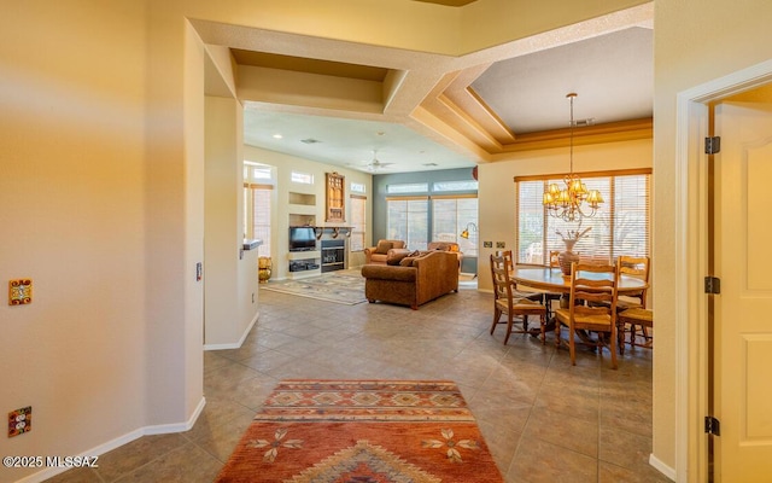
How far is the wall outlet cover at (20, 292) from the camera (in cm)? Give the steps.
Endpoints: (20, 278), (20, 305)
Physical size: about 13.8 cm
Size in the image = 305 - 278 = 27 px
Focal length: about 300 px
Distance = focal length * physical size / size in the image = 300 * 13.8 / 27 = 153.3 cm
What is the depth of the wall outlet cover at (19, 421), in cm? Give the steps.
Endpoints: (20, 408), (19, 435)
Physical size: about 14.1 cm
Size in the image = sqrt((20 - 19)^2 + (435 - 408)^2) = 27 px
Distance = focal length * physical size / size in the image = 300 * 14.1 / 27 = 156.7 cm
